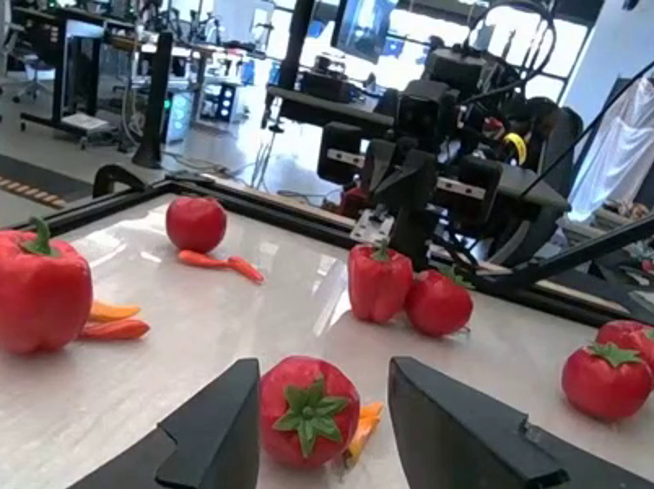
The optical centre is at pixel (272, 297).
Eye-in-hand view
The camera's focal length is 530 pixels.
To reach the red pepper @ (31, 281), what x, y, z offset in centimetres should be added to the fingertip position? Axes are the camera's: x right, y down, z forward.
(-16.2, -2.9, 22.2)
